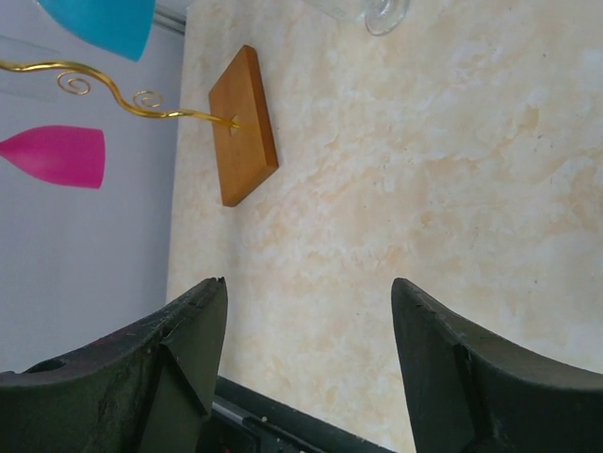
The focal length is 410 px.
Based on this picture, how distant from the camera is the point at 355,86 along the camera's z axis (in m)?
0.45

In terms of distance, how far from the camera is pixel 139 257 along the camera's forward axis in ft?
2.71

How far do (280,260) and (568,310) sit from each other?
329 mm

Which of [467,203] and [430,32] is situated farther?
[430,32]

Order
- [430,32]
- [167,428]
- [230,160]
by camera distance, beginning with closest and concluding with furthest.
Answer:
1. [167,428]
2. [430,32]
3. [230,160]

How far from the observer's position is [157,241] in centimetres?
85.0

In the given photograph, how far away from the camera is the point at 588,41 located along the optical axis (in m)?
0.27

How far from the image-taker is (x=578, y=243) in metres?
0.26

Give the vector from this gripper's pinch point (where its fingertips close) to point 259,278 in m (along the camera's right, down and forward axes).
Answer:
(-0.058, 0.049, 0.403)

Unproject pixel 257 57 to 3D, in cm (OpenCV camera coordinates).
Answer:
(-6.5, -25.3, 61.3)

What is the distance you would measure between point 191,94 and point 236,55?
0.683ft

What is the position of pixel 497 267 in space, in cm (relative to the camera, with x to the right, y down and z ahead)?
(15.0, 3.1, 30.3)

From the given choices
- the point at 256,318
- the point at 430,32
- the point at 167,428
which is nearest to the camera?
the point at 167,428

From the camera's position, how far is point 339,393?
418 millimetres

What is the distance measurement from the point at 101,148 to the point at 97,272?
0.32 m

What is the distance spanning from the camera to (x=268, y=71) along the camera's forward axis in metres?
0.59

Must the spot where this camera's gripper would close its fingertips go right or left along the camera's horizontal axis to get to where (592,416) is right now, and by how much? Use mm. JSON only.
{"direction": "right", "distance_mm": 31}

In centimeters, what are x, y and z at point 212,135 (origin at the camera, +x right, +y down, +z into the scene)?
(-15.2, -15.6, 70.7)

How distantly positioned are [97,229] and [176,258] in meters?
0.16

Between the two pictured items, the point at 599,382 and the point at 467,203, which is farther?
the point at 467,203

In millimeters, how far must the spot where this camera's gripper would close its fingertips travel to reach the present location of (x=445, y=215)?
231

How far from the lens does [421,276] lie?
1.165 feet

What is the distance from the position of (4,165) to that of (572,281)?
818 mm

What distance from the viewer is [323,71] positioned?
19.30 inches

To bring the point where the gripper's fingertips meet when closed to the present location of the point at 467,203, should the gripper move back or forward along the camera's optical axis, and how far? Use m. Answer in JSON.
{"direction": "forward", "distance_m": 0.179}

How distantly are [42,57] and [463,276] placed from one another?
804mm
